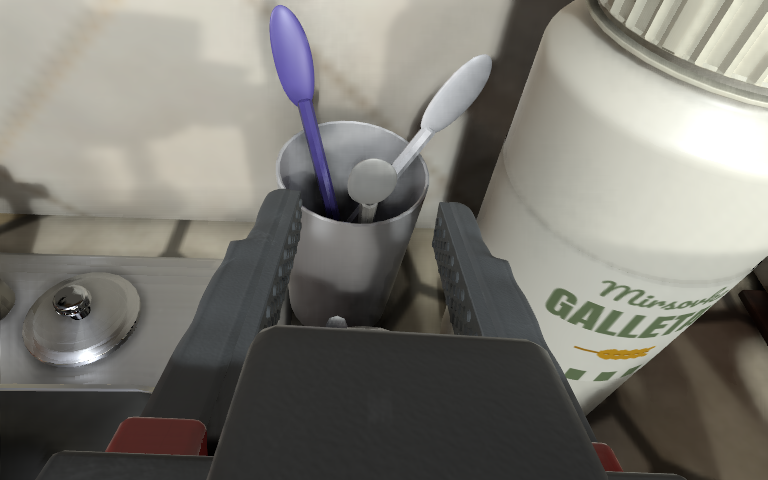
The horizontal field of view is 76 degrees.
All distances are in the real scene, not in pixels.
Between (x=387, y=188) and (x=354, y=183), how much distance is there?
14 mm

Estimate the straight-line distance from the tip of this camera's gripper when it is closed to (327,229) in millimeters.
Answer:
69

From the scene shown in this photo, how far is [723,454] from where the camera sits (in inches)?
11.79

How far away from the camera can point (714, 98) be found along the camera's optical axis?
0.134 metres

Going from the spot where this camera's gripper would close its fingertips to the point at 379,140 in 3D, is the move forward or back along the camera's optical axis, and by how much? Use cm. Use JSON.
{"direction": "forward", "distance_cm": 11.5}

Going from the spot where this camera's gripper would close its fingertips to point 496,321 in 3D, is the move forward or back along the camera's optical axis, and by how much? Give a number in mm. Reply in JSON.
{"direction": "back", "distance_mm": 61}

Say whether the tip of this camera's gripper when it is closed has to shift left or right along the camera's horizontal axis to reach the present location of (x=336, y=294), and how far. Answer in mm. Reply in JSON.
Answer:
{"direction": "left", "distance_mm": 22}

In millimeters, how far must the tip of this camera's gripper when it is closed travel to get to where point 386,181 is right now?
23

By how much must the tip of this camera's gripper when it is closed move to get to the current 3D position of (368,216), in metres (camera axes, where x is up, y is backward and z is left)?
(0.003, -0.057, 0.002)

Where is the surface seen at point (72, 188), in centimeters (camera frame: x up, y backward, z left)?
(3.7, -34.9, 22.3)

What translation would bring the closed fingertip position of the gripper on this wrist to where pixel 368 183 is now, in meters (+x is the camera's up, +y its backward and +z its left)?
(0.014, -0.018, 0.001)

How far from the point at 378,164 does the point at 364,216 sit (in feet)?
0.188

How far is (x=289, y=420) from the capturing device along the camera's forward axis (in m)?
0.039

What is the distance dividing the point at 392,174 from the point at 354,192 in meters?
0.023

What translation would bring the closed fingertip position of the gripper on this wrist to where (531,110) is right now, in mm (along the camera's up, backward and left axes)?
(40, -11, -59)

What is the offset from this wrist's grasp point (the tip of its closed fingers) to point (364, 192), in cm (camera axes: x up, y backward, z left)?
(1.1, -2.8, 0.3)

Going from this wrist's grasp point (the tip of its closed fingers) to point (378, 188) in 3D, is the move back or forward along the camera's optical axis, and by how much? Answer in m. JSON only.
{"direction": "forward", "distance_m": 0.023}

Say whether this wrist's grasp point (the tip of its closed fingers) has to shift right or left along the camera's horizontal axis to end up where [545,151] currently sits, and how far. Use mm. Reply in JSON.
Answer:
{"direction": "right", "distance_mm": 62}

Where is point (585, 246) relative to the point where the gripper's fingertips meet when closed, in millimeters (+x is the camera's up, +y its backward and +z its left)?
(-10, -8, -78)

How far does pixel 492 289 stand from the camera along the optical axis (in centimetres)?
11.8
